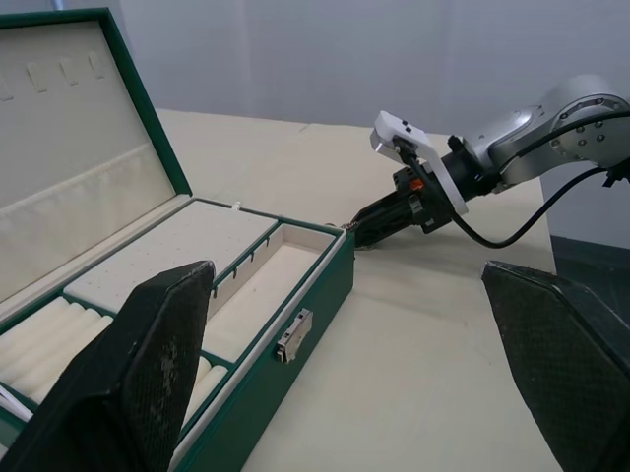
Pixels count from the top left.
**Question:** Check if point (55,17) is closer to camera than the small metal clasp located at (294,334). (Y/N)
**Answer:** N.

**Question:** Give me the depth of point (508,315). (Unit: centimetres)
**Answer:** Around 9.0 cm.

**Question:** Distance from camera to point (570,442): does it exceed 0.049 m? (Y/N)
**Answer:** Y.

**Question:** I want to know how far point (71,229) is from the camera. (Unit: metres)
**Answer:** Around 0.285 m.

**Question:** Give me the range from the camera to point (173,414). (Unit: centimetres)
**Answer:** Around 7.3 cm.

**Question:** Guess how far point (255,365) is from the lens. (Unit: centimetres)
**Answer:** Around 20.5 cm.

